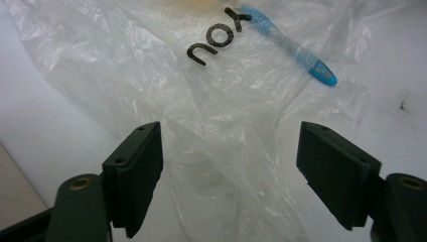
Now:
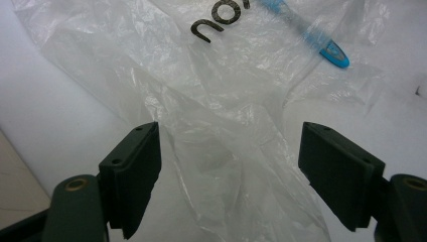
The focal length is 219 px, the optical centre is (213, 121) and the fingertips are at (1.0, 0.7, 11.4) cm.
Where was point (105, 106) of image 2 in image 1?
[107, 129]
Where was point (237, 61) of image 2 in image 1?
[231, 82]
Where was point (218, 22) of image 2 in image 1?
[212, 45]
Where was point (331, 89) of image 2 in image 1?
[321, 106]
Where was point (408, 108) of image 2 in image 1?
[394, 122]
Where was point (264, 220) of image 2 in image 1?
[261, 235]
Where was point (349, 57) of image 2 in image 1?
[337, 76]
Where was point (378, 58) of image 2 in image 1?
[363, 76]
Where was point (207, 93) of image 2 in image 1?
[203, 116]
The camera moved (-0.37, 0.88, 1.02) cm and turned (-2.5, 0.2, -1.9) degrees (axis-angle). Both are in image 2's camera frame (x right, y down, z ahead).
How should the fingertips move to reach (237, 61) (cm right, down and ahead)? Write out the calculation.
In image 1: (231, 82)
Lens distortion: small
Corrected for the turn = (231, 82) rotated by (2.5, -0.2, 1.9) degrees = (232, 73)
Parallax in y = 73 - 61 = 12 px
Pixels from centre = 73 - 121 = -48 px
Depth = (focal length × move down - pixels from centre × move ahead) / parallax = (219 × 0.88 - (-48) × 1.02) / 12 = (192.72 - (-48.96)) / 12 = 241.68 / 12 = 20.1 cm
Right of the camera = (x - centre x) × depth / focal length = (237 - 213) × 20.1 / 219 = 2.2 cm
Down from the camera = (y - centre y) × depth / focal length = (61 - 121) × 20.1 / 219 = -5.5 cm
From the fingertips = (right, down, depth) - fingertips = (2.2, -5.5, 20.1) - (1.0, 0.7, 11.4) = (1.2, -6.2, 8.7) cm
If I closed now, would that point be between the fingertips? no
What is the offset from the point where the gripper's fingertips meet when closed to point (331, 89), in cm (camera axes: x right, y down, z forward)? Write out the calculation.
In image 1: (321, 106)
Lens distortion: small, but there's too little parallax to triangulate reliably
Depth ≈ 18.0 cm
Right of the camera = (x - centre x) × depth / focal length = (331 - 213) × 18.0 / 219 = 9.7 cm
Down from the camera = (y - centre y) × depth / focal length = (89 - 121) × 18.0 / 219 = -2.6 cm
From the fingertips = (right, down, depth) - fingertips = (9.7, -2.6, 18.0) - (1.0, 0.7, 11.4) = (8.7, -3.3, 6.6) cm
If I closed now, would that point be between the fingertips? no
